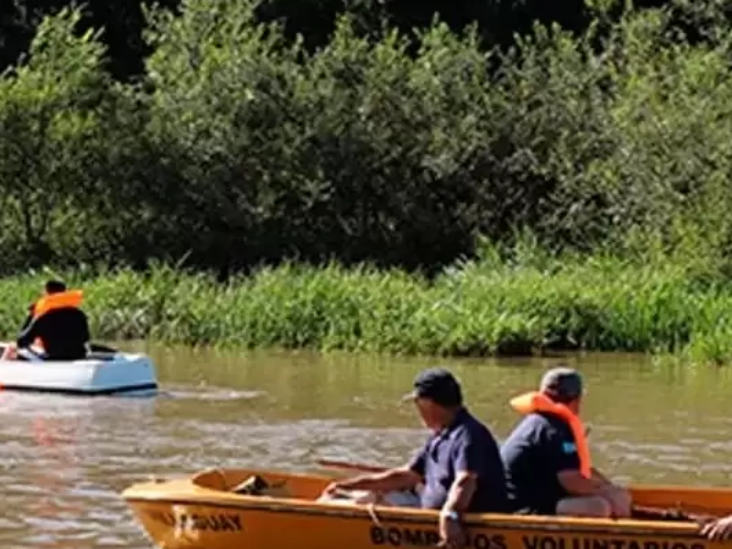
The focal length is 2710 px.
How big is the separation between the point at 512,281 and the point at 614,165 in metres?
4.24

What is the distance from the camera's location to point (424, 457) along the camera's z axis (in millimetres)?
14298

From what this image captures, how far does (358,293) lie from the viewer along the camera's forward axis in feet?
105

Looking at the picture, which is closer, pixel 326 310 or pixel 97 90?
pixel 326 310

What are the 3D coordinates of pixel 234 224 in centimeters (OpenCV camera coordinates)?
(-186, -70, 3850)

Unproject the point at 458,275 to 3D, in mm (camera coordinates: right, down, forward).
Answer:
(1180, 19, 34634)

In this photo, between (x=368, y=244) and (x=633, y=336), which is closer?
(x=633, y=336)

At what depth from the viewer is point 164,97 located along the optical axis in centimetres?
3907

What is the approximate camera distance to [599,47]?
139ft

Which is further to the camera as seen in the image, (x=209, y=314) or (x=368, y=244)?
(x=368, y=244)

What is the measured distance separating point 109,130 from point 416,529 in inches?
960

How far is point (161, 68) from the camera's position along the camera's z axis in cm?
4025

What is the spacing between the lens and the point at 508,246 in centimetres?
3757

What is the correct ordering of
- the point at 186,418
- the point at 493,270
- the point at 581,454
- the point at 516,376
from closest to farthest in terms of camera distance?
the point at 581,454 < the point at 186,418 < the point at 516,376 < the point at 493,270

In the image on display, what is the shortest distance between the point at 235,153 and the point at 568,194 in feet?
15.5

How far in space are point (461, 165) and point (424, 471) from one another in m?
24.6

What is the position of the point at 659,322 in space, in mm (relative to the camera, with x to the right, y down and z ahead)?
(3331, 550, 30984)

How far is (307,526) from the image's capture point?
46.8ft

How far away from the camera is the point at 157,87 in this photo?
40.1 meters

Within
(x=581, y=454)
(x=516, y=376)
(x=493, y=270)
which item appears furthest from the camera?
(x=493, y=270)

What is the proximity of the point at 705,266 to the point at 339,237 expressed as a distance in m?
6.81

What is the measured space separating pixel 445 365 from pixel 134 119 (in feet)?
33.7

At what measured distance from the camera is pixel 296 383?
26.7m
